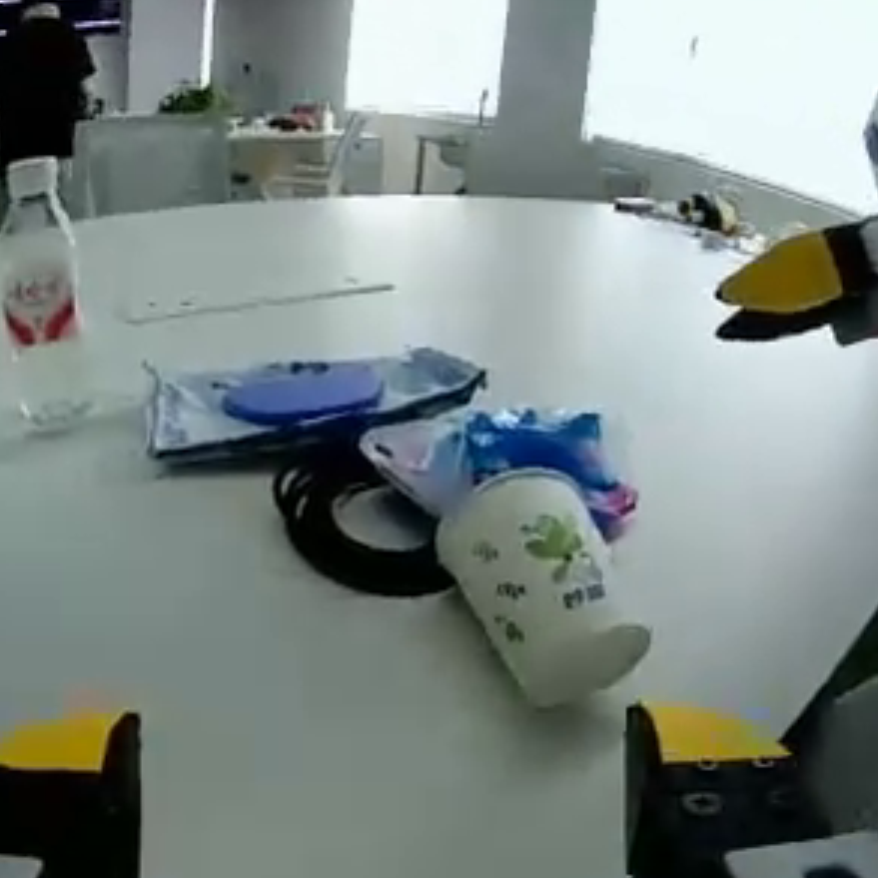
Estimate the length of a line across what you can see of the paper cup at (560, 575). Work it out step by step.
Actual size ≈ 5.5 cm
Edge pixels: (483, 624), (605, 548)
Size in pixels = sqrt((605 - 483)^2 + (624 - 548)^2) = 144 px
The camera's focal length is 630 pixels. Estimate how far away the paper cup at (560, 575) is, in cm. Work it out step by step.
Distance from the camera = focal length * actual size / size in pixels = 630 * 5.5 / 144 = 24.1 cm
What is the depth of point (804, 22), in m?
1.672
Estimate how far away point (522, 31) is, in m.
2.800
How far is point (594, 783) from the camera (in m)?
0.199
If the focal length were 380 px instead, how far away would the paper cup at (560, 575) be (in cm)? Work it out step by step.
Distance from the camera = focal length * actual size / size in pixels = 380 * 5.5 / 144 = 14.5 cm
